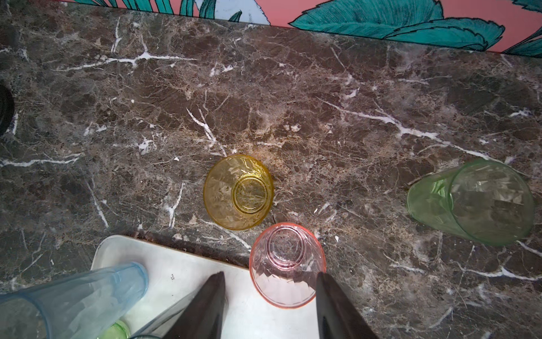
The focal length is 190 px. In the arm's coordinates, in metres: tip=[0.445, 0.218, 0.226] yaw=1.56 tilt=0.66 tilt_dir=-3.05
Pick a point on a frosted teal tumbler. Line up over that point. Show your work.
Frosted teal tumbler: pixel (72, 307)
Where the gripper would land: (279, 236)
Error right in the picture ≈ -0.201 m
Error up in the picture ≈ -0.053 m
Picture right, in the arm's axes = (cos(yaw), sin(yaw)) = (cos(1.56), sin(1.56)) = (0.011, 1.000)
Picture up, in the arm's axes = (-sin(yaw), cos(yaw)) = (-1.000, 0.011)
Move = error right × picture right + error up × picture up = -0.201 × (0.011, 1.000) + (-0.053) × (-1.000, 0.011) = (0.051, -0.202) m
Target = tip + move = (0.445, 0.218) + (0.051, -0.202) = (0.496, 0.016) m
Distance to move = √(0.051² + (-0.202)²) = 0.208 m
Lined up before moving (within 0.02 m)? 0.208 ≥ 0.02, so no
